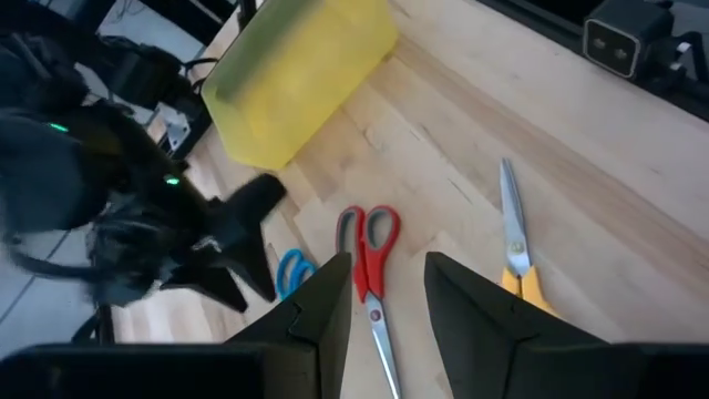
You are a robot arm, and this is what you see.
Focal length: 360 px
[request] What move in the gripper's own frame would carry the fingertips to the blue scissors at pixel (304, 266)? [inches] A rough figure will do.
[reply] Left: 3 inches, then down: 6 inches, then forward: 10 inches.
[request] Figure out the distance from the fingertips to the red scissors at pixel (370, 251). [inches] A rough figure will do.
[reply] 10 inches.
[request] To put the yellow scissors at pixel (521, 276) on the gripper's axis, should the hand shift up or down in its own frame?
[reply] Down.
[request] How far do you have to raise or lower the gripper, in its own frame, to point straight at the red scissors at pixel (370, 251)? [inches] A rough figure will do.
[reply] Down: 4 inches.
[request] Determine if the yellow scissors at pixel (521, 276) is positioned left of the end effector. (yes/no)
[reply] No.
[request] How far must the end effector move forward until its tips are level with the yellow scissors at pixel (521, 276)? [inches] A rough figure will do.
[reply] 6 inches.
